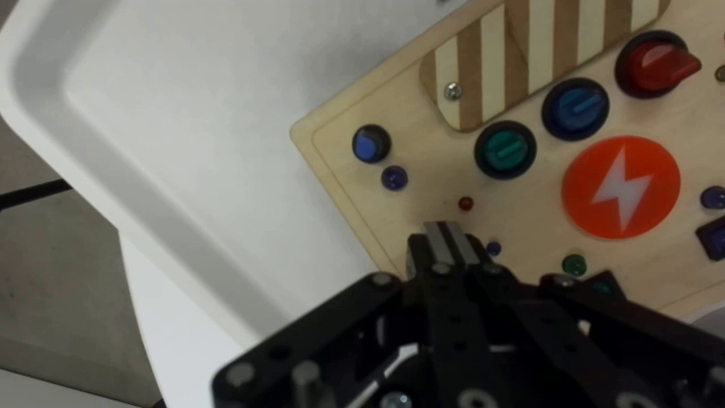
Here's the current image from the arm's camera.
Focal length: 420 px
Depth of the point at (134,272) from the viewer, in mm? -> 248 millimeters
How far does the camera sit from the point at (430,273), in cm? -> 12.8 centimeters
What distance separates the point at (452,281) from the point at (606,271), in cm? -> 7.9 centimeters
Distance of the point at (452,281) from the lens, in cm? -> 12.3 centimeters
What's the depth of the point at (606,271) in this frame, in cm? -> 16.2 centimeters
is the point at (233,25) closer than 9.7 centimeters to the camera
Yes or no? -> no
